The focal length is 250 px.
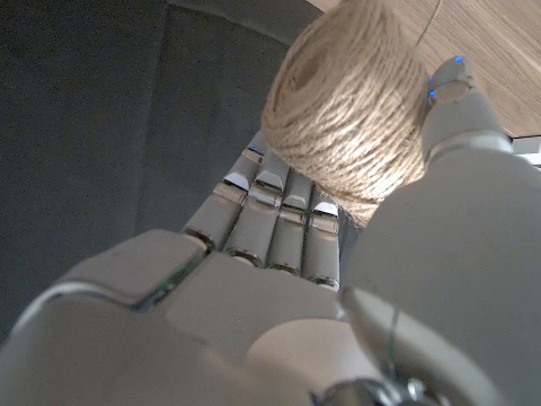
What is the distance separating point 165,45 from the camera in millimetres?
419

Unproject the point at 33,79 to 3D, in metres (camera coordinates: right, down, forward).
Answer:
(-0.328, -0.159, 0.400)

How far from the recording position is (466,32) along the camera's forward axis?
0.386 m

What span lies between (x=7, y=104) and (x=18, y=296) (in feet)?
0.846

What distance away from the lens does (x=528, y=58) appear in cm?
38.3

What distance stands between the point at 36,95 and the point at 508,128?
977mm

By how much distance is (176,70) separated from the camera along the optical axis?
16.71 inches

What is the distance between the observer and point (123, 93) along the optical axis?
417 mm

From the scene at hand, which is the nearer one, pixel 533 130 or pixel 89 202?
pixel 89 202

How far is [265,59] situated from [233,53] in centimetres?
5.3

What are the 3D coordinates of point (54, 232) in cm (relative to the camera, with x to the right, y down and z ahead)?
(-32.4, 4.3, 42.1)

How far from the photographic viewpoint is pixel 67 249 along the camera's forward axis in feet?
1.397

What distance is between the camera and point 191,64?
427 millimetres

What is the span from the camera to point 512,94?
47.4 cm

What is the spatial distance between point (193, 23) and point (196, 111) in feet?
0.406

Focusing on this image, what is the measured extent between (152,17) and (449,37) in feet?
1.595

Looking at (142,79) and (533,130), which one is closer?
(142,79)

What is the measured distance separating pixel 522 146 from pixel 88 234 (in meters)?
1.001

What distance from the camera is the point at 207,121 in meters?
0.438

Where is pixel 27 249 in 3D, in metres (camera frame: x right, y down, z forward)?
(-0.358, 0.066, 0.418)
